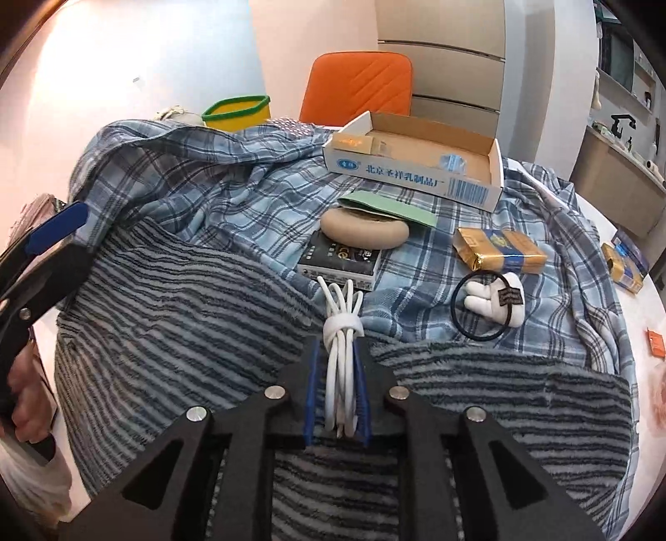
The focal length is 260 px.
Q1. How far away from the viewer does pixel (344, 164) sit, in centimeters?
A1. Approximately 32.3 cm

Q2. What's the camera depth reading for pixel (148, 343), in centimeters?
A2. Approximately 13.2 cm

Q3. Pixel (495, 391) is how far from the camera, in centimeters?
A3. Approximately 10.7 cm

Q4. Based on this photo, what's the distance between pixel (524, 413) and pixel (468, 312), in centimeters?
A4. Approximately 10.0 cm

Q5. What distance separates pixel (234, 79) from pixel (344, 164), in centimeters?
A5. Approximately 327.8 cm

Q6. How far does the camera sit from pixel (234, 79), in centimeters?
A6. Approximately 228.9 cm

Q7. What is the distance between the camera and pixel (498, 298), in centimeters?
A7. Approximately 16.6 cm

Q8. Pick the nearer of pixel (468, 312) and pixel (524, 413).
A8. Pixel (524, 413)

